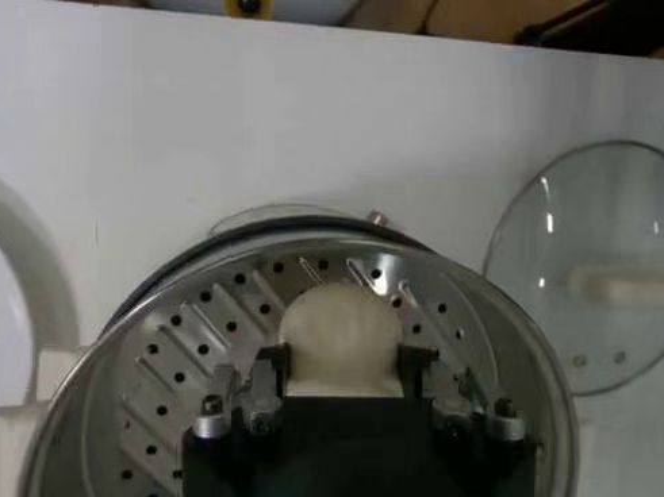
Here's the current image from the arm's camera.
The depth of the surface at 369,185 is 423mm.
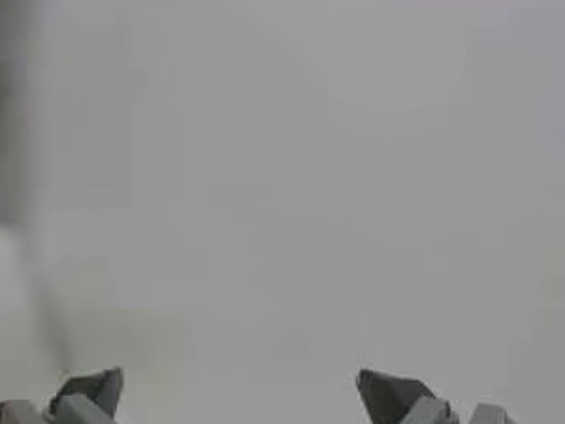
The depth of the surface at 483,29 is 380mm.
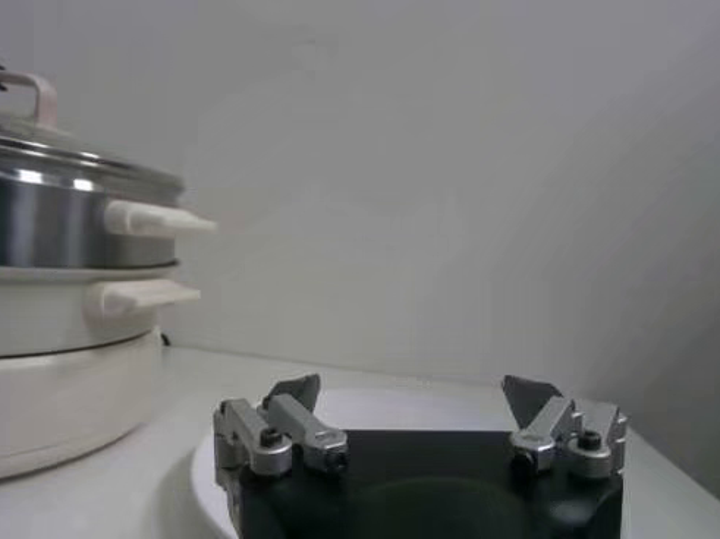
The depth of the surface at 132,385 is 416mm.
